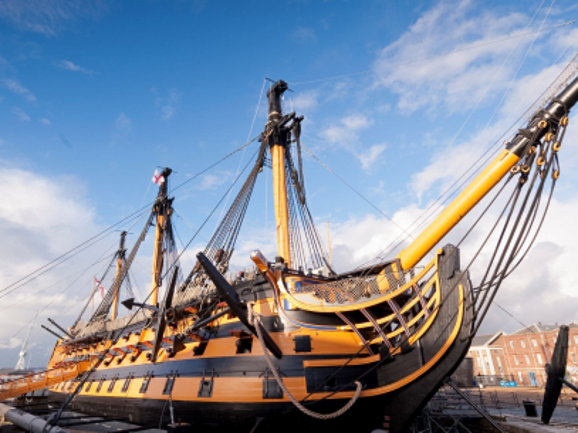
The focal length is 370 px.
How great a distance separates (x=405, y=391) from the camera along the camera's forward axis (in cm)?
1184

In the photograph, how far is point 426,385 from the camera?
37.9ft

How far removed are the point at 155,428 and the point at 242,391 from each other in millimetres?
6310

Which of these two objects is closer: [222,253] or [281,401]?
[281,401]

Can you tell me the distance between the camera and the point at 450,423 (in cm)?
1797

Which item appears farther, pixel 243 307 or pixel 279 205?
pixel 279 205

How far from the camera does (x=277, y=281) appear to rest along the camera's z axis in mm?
14128

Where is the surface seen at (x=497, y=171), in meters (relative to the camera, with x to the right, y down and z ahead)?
(6.28, -1.38, 12.10)

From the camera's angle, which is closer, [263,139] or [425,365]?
[425,365]

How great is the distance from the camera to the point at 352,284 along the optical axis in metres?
13.6

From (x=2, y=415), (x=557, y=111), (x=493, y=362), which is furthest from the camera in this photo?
(x=493, y=362)

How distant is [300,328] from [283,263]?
322cm

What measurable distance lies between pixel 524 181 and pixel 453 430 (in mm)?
11571

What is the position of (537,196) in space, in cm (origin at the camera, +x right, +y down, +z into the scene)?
(653, -53, 1067)

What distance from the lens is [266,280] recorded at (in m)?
14.6

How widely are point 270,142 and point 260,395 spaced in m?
12.4

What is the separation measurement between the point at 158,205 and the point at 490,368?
62020 millimetres

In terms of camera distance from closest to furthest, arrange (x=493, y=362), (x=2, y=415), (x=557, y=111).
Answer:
1. (x=557, y=111)
2. (x=2, y=415)
3. (x=493, y=362)

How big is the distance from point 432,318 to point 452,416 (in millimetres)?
8959

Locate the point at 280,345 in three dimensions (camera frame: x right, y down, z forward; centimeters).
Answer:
(-37, 455, 1318)

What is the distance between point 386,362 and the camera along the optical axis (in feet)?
40.4

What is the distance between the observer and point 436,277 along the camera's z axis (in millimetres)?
11934

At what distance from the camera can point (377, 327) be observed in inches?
472
